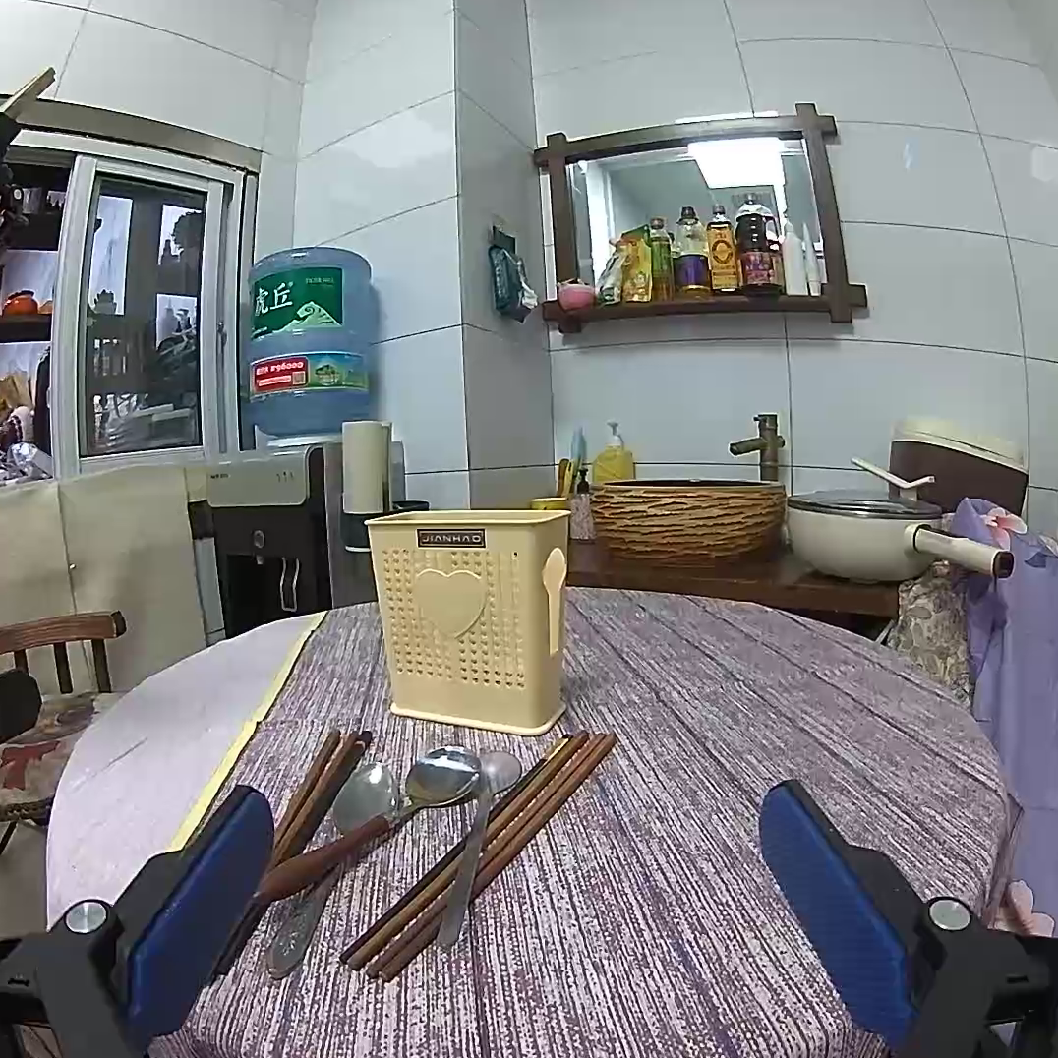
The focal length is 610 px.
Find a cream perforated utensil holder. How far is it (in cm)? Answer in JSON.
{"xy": [470, 612], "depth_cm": 42.0}
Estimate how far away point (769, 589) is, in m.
0.88
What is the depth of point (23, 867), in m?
0.46
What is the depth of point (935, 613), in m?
0.76
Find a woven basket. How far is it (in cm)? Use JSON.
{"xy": [672, 522], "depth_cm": 97.7}
